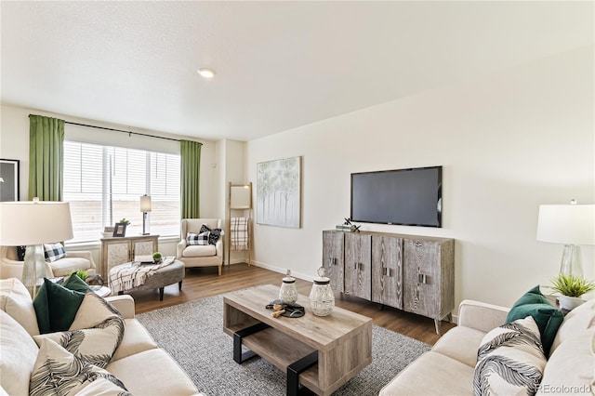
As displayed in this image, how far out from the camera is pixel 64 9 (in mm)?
1899

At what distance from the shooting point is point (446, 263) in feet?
9.57

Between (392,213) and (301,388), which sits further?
(392,213)

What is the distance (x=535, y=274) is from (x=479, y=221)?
2.12ft

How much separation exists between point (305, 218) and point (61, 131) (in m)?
3.99

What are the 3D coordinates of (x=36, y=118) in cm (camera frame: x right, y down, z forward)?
(-375, -114, 404)

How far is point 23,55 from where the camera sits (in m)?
2.46

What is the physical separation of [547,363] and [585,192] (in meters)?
2.09

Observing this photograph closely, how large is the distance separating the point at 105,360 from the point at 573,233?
3060mm

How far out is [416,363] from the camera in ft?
4.88

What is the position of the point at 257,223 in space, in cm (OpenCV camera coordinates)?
(-81, 52, 575)

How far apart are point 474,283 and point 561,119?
174 centimetres

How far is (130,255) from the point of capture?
14.8 ft

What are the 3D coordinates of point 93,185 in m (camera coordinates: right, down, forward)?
(-3.42, -0.21, 4.70)

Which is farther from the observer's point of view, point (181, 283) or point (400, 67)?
point (181, 283)

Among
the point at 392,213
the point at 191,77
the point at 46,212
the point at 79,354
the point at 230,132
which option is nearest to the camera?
the point at 79,354

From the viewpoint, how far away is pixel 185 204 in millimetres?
5574

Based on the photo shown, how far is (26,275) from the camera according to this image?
1784mm

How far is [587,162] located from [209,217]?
18.8 feet

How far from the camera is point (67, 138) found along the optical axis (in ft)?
14.4

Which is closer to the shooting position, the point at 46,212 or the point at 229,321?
the point at 46,212

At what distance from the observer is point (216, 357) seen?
2.34 meters

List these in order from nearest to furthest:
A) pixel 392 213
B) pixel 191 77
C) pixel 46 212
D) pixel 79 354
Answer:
pixel 79 354 < pixel 46 212 < pixel 191 77 < pixel 392 213
